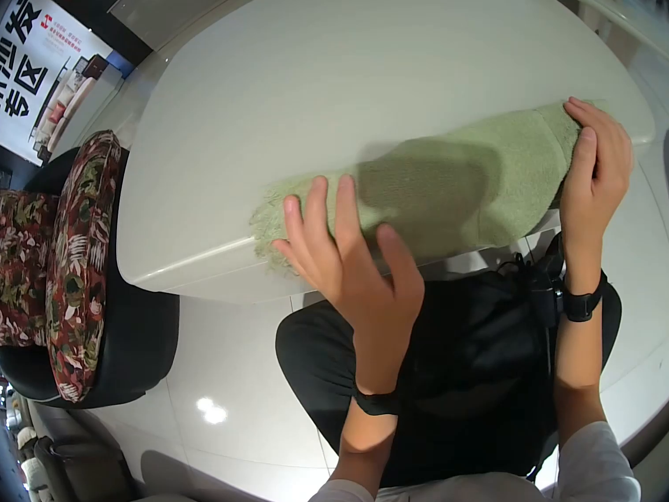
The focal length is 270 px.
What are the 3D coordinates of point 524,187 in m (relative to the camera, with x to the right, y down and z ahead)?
(0.160, -0.053, 0.183)

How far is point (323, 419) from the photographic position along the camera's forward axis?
1.304 feet

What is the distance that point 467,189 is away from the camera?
0.185 metres

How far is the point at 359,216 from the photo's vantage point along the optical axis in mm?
201

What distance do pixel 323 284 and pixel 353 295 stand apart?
26 mm

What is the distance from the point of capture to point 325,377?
0.366 metres

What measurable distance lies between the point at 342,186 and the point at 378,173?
29 millimetres

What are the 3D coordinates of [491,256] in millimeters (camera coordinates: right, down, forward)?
(358, 14, 542)

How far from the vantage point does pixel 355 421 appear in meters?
0.308

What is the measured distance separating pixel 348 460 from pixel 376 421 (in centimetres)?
8.6

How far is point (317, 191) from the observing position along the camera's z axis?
0.676 feet

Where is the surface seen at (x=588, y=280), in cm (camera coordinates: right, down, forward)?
(27.1, 3.2, 18.9)

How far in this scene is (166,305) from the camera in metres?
0.744

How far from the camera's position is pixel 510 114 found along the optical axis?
0.170 metres

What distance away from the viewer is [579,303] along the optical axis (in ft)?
0.670
